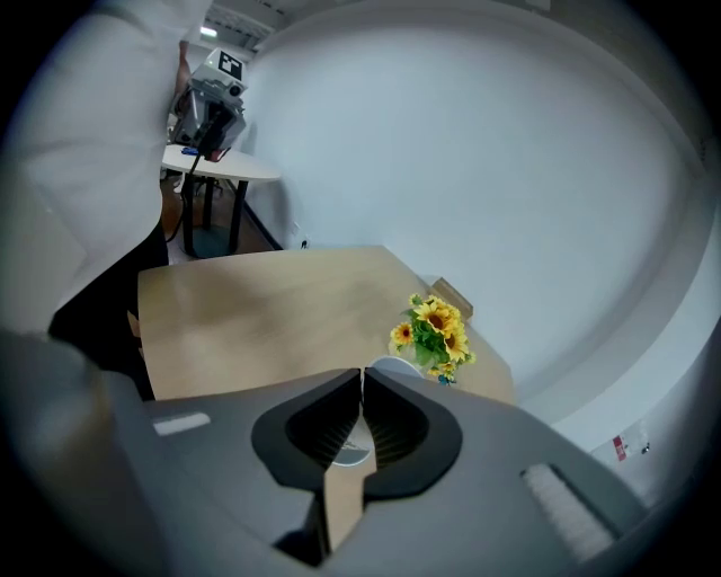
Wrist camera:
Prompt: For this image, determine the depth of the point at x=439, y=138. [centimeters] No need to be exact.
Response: Roughly 64 cm.

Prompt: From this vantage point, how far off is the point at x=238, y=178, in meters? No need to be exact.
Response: 0.75 m.

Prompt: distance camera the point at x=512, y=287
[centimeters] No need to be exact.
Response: I'd estimate 64 cm.

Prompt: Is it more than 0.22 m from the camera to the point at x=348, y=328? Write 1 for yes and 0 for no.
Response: 1

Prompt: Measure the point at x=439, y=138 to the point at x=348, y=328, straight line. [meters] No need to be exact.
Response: The distance is about 0.97 m.

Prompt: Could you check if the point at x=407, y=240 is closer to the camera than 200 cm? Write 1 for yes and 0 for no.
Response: 1

